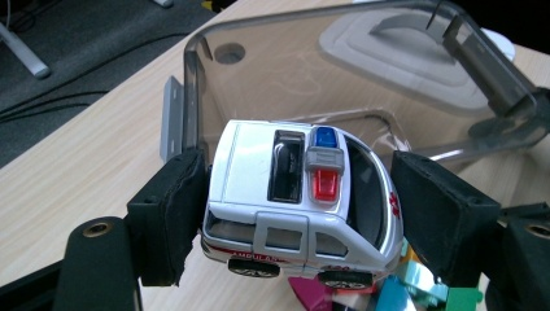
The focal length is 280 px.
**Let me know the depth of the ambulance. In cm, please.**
8.0 cm

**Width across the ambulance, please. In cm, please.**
5.7 cm

